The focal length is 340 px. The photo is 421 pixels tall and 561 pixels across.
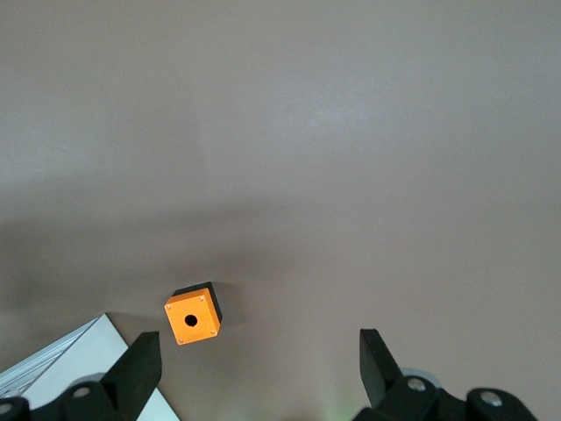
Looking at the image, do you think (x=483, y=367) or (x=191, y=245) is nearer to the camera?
(x=191, y=245)

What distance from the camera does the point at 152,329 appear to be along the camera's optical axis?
64.2 centimetres

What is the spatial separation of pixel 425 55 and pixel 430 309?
1.492 ft

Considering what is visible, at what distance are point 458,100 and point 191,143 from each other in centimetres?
46.1

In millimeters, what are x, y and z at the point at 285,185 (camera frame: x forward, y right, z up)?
(597, 5, 46)

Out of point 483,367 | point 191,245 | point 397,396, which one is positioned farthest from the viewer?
point 483,367

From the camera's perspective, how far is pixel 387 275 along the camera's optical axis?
24.76 inches

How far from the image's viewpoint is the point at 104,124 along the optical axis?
575mm

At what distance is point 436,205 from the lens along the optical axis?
606 millimetres

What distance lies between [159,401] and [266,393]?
0.206 meters

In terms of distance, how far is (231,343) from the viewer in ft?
2.132

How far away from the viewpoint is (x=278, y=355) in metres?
0.656

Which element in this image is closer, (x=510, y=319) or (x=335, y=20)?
(x=335, y=20)

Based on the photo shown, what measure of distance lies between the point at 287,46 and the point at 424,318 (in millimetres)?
552

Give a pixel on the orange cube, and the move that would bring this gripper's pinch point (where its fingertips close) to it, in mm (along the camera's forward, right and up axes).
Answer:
(193, 317), offset (423, -144, -122)

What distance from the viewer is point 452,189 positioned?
601 millimetres

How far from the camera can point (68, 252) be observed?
2.011ft

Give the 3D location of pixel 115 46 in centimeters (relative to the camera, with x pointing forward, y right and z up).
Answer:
(55.3, -27.5, 27.2)
